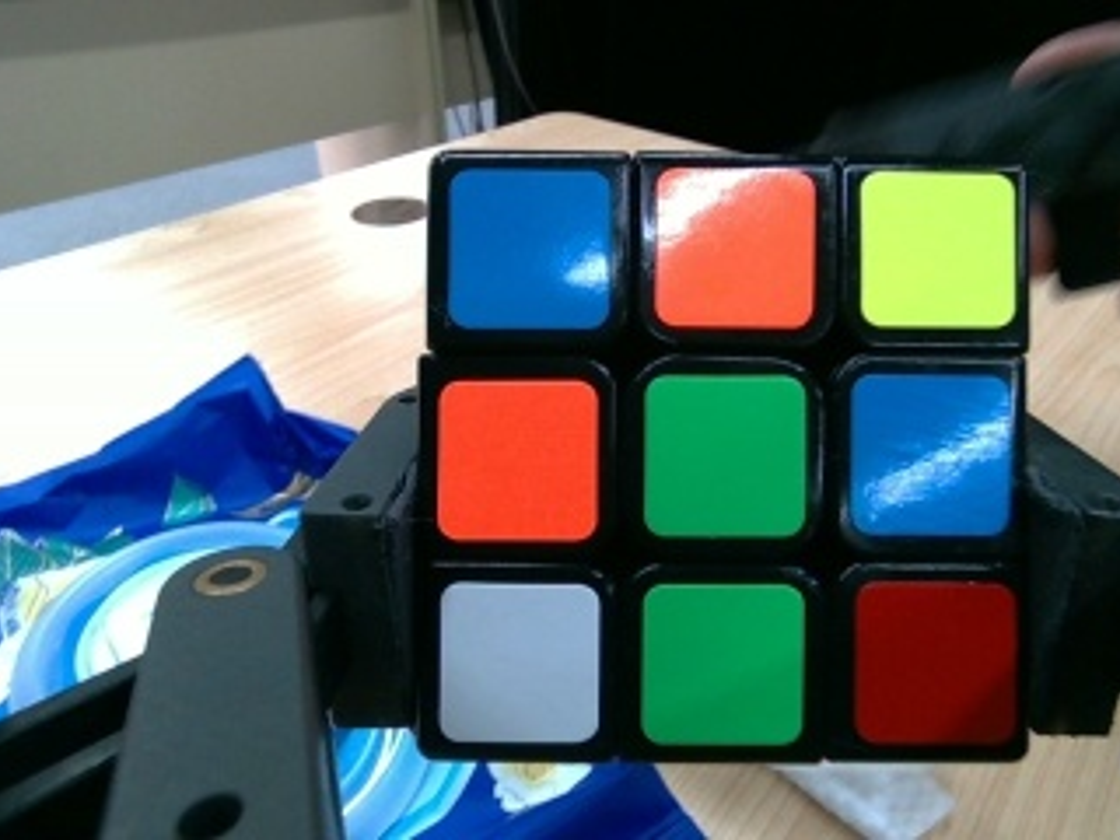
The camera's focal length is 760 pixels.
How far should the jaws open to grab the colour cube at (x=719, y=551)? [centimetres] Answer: Just about 6.2 cm.
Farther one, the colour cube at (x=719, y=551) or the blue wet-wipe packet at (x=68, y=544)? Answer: The blue wet-wipe packet is further.
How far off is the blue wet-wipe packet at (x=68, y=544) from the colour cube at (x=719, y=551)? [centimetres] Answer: Estimated: 21.6 cm.
